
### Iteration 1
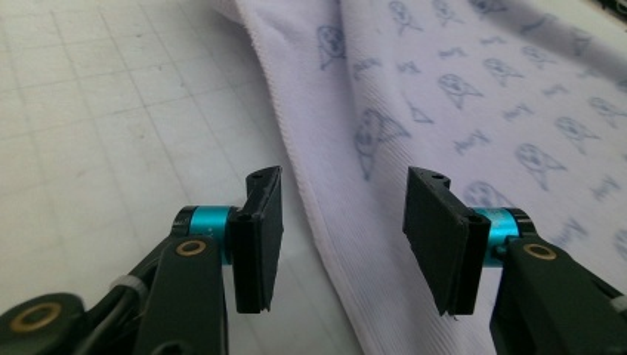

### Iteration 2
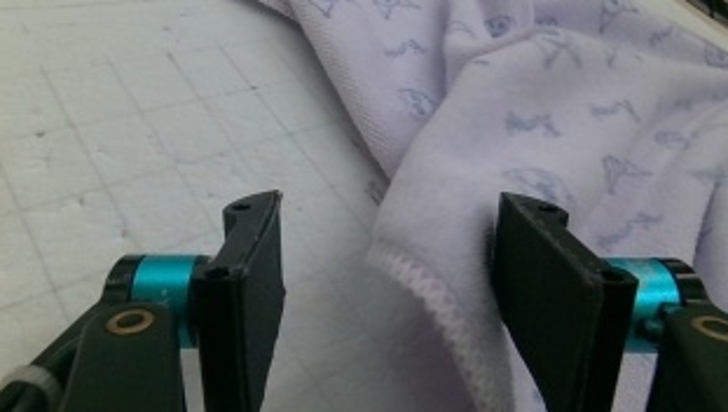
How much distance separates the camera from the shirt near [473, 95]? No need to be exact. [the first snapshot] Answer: around 18 centimetres
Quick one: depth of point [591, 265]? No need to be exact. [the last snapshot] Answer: around 7 centimetres
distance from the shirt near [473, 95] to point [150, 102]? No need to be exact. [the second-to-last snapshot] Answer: around 17 centimetres
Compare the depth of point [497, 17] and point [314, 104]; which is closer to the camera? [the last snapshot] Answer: point [314, 104]
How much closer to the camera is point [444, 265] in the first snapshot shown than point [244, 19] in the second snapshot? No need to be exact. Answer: 12 centimetres
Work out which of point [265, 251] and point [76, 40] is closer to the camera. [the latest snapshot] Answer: point [265, 251]
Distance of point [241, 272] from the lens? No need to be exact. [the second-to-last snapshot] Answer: around 7 centimetres
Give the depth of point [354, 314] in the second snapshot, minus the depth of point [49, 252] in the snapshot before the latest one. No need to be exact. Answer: 3 centimetres
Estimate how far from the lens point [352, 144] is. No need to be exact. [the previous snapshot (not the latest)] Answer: around 13 centimetres
